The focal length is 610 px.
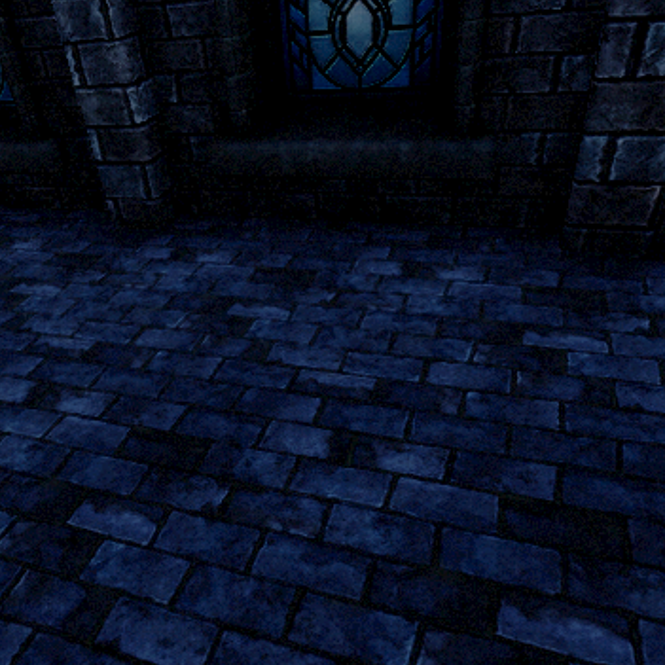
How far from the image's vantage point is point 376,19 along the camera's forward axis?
12.4 feet

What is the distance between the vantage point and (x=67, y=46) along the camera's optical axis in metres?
3.76

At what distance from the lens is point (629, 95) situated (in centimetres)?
321

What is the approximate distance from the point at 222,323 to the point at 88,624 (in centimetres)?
176

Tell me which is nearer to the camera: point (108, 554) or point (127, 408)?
point (108, 554)

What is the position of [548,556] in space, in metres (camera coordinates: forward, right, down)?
(1.94, 0.67, 0.71)

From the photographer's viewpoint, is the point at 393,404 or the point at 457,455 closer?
the point at 457,455

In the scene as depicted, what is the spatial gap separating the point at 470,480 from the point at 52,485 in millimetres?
1604

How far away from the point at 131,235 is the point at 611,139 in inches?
116

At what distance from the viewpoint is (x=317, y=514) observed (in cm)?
210

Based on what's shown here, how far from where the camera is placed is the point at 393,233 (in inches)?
158

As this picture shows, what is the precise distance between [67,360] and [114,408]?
0.54 metres

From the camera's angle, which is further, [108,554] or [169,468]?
[169,468]

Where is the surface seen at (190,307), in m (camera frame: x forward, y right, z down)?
(3.36, -0.81, -0.12)

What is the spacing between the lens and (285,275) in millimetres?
3617

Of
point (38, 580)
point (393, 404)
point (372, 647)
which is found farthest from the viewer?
point (393, 404)

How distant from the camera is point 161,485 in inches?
87.6

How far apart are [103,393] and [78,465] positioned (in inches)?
18.7

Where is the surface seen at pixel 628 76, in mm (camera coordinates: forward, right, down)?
(3172, 1346, -1164)

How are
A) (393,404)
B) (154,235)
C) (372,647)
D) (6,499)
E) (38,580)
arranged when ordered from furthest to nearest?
(154,235) > (393,404) > (6,499) > (38,580) > (372,647)

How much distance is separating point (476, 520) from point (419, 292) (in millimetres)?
1546

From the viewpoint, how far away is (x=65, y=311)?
11.1ft

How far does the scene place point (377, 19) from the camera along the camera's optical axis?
12.4 feet
